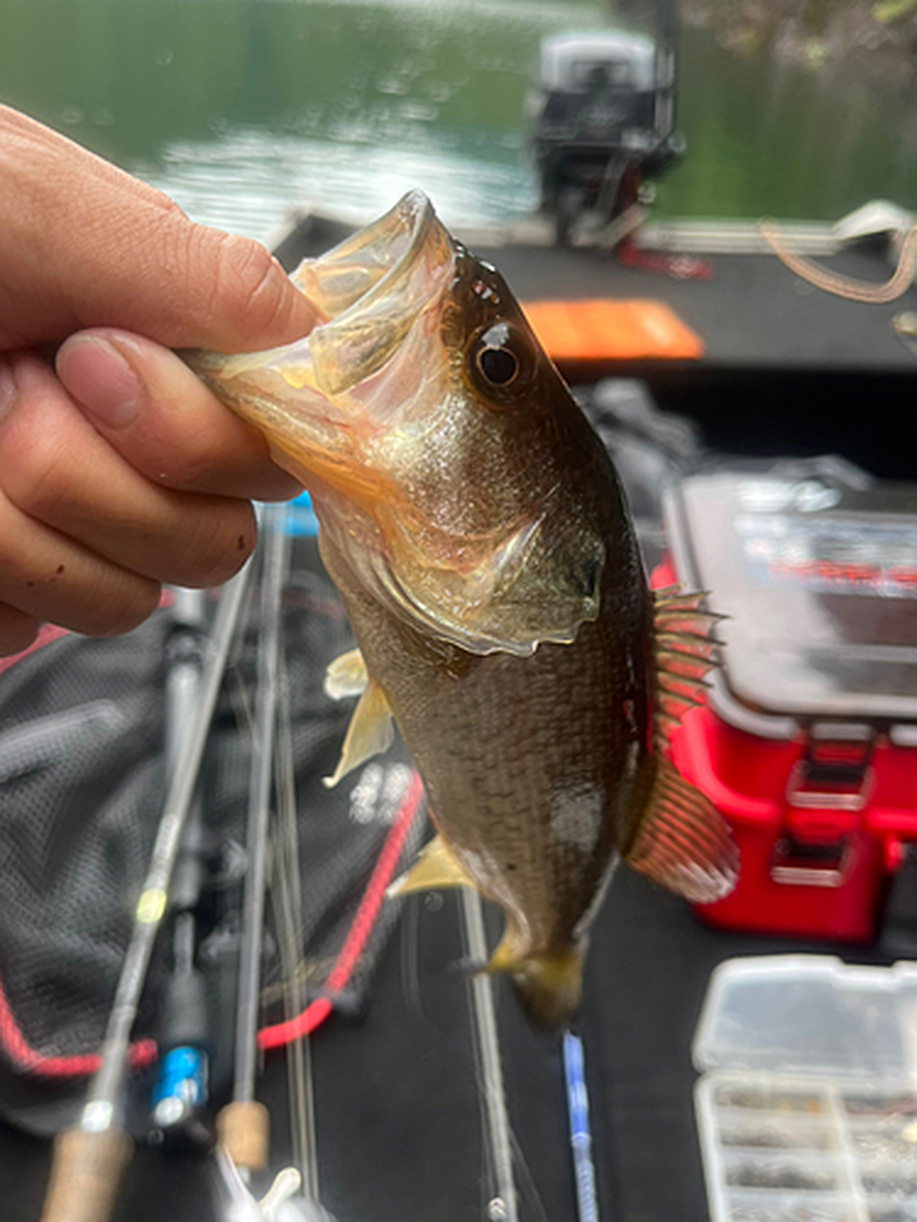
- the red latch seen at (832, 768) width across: 4.9 centimetres
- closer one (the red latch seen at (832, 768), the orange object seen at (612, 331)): the red latch
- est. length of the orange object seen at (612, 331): 20.0 centimetres
